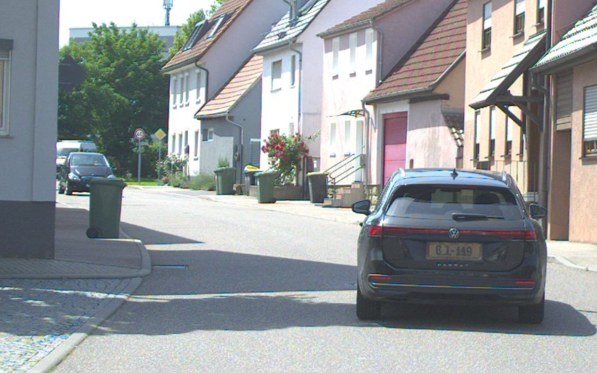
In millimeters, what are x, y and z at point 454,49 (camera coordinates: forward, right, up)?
(58526, 4641, 4045)

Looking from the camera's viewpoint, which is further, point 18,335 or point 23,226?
point 23,226

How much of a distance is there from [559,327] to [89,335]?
440cm

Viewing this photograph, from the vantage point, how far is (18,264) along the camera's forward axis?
24.3 metres

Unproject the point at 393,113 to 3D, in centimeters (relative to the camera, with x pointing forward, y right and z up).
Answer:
(6193, 296, 228)

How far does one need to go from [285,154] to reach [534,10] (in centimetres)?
3326

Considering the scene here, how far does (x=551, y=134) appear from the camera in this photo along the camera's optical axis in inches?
1629

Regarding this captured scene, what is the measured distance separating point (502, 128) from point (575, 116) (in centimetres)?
888

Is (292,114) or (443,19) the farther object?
(292,114)

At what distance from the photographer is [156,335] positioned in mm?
17609

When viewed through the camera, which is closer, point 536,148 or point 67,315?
point 67,315

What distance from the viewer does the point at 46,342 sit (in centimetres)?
1675

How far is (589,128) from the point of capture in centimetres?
3749

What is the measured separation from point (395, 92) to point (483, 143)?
9.88 meters

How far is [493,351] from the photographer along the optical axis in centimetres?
1617

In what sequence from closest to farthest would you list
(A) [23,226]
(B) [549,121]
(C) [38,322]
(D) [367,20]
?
1. (C) [38,322]
2. (A) [23,226]
3. (B) [549,121]
4. (D) [367,20]

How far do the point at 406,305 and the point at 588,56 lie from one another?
18841 millimetres

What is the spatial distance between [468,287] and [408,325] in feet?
4.16

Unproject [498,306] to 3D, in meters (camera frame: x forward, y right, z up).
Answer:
(17.66, 1.79, -1.07)

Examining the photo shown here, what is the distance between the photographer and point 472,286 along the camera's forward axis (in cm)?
1756

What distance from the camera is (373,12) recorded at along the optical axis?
7207 cm

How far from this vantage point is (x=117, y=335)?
17.7 meters

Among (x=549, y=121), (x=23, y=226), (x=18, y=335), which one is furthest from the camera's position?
(x=549, y=121)
